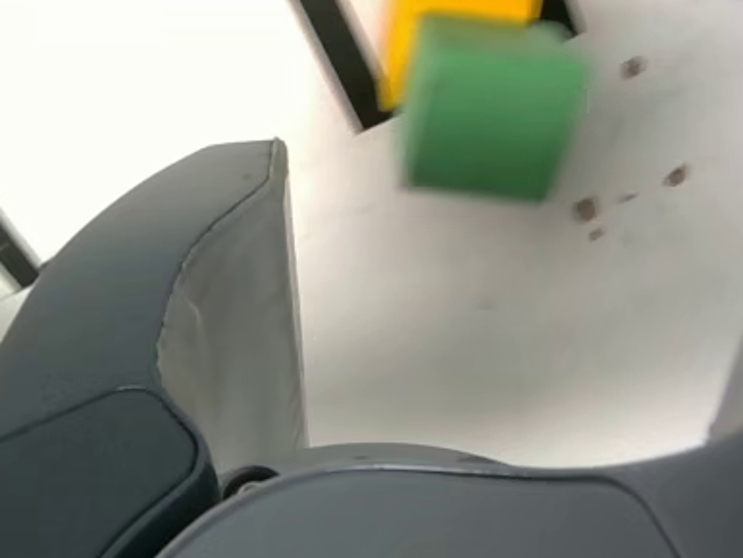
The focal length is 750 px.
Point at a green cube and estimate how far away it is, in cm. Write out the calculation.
Location: (497, 93)
Edge pixels: (409, 95), (575, 117)
Apparent size = sqrt((575 - 409)**2 + (117 - 95)**2) = 167 px
Real size ~ 4.1 cm
Distance from the camera = focal length * real size / apparent size = 750 * 4.1 / 167 = 18.4 cm
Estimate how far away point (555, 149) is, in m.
0.19
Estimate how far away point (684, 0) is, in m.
0.29
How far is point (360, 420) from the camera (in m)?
0.40
